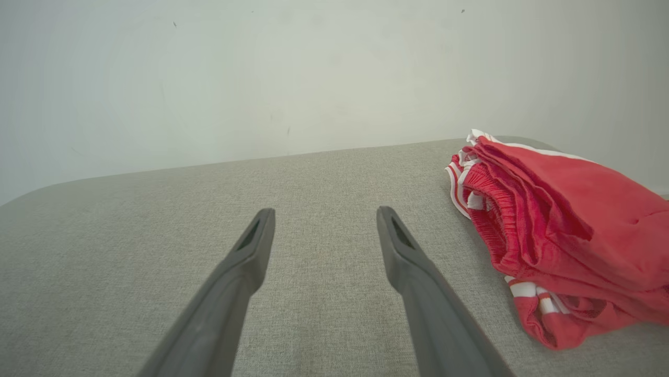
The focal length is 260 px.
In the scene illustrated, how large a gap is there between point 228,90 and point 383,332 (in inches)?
23.26

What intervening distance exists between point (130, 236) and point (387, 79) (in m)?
0.532

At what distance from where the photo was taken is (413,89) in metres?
0.555

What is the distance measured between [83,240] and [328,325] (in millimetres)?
311

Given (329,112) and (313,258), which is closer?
(313,258)

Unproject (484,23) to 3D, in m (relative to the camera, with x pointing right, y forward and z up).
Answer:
(0.294, 0.485, 0.362)

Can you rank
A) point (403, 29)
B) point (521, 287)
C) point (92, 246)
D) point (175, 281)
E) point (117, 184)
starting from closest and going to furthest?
point (521, 287) → point (175, 281) → point (92, 246) → point (117, 184) → point (403, 29)

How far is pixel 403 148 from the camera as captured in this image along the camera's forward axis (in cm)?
43.2

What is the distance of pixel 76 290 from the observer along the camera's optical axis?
22.7 cm

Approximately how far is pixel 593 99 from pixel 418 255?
77.4 cm

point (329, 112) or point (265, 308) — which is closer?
point (265, 308)

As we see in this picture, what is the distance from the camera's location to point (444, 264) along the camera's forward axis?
21.1 centimetres

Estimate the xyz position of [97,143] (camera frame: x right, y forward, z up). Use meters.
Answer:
(-0.613, 0.634, 0.167)

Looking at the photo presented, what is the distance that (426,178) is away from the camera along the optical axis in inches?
12.74

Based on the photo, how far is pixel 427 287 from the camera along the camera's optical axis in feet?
0.234

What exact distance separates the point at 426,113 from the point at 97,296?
0.630 meters

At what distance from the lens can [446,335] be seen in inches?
2.36

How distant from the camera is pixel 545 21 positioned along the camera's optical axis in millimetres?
476

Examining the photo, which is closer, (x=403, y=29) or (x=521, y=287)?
(x=521, y=287)

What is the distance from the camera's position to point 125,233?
0.287 metres

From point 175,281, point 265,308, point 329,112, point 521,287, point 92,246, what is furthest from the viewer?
point 329,112

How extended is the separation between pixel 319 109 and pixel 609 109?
674mm

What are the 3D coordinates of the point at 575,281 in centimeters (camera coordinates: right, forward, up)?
(15.0, 15.3, -4.6)
